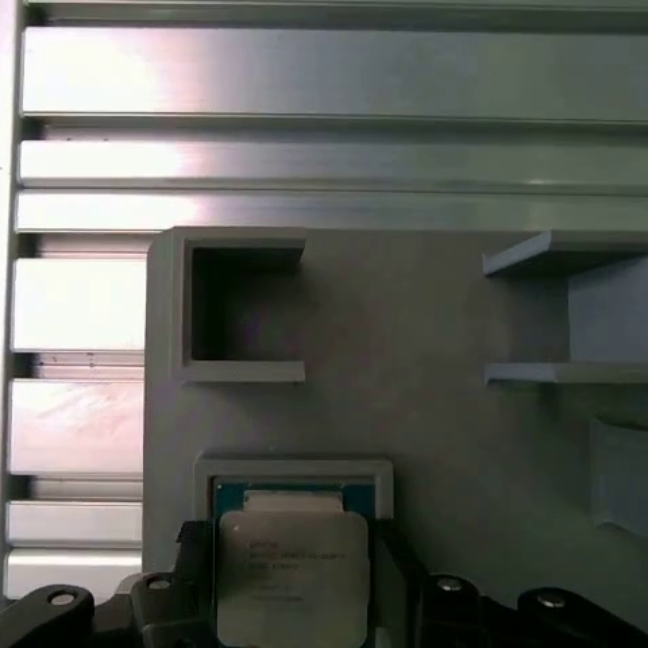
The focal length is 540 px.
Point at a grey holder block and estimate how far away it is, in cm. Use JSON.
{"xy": [620, 323], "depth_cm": 14.6}
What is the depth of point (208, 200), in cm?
18.0
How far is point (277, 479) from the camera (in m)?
0.156
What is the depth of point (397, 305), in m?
0.171
